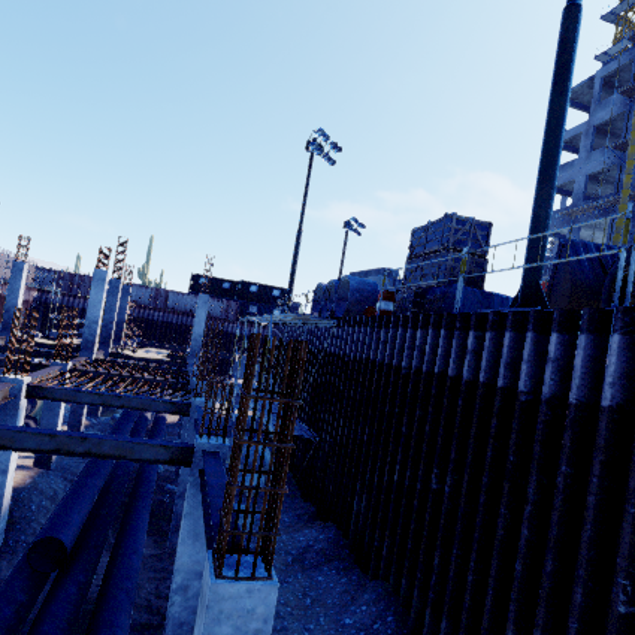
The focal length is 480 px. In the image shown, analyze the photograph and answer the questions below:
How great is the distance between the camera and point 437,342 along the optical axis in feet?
33.0

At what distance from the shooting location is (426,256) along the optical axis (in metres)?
13.0

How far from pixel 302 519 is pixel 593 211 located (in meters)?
34.4

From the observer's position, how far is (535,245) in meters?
8.68

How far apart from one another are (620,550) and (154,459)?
7371 millimetres

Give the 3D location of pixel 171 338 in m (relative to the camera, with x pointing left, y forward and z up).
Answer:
(15.90, 51.39, -2.38)

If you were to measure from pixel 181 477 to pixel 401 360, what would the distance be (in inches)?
284

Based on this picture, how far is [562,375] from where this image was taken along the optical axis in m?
6.67

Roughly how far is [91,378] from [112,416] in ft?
40.2

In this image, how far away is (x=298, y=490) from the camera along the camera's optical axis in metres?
17.4

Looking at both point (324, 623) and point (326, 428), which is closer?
point (324, 623)

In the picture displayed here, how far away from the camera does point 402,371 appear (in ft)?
36.4

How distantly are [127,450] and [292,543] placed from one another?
6.23 meters

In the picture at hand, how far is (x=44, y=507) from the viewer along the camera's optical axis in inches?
588

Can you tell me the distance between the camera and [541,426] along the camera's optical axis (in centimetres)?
672

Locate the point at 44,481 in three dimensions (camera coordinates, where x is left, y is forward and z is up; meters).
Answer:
(9.33, 15.89, -5.63)

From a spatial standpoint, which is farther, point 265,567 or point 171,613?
point 171,613

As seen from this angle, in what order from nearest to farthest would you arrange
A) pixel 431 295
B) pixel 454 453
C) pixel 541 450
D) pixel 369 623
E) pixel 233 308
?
1. pixel 541 450
2. pixel 454 453
3. pixel 369 623
4. pixel 431 295
5. pixel 233 308

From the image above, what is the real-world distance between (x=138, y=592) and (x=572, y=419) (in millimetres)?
10145

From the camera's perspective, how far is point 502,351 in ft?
25.6

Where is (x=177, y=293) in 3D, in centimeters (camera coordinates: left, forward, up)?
(1597, 5400, 259)

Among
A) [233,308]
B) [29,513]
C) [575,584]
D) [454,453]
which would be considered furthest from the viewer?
[233,308]

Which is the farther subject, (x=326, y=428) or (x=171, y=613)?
(x=326, y=428)
